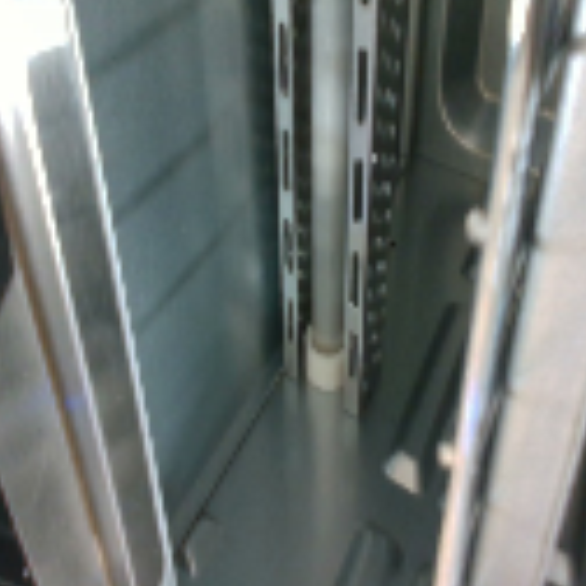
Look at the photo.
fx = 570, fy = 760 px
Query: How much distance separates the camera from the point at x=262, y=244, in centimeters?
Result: 19.3cm
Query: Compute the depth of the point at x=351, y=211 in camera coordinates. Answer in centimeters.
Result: 17.9cm
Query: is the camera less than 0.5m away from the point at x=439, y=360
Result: Yes
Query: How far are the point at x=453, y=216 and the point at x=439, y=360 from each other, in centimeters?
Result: 7.5cm
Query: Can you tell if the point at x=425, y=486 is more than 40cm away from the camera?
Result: No
